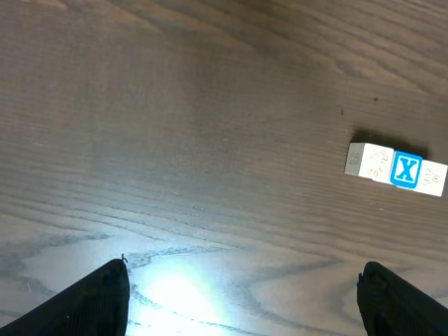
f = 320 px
required lateral move for the pale block at (432, 176)	Right.
the pale block at (432, 176) depth value	298mm.
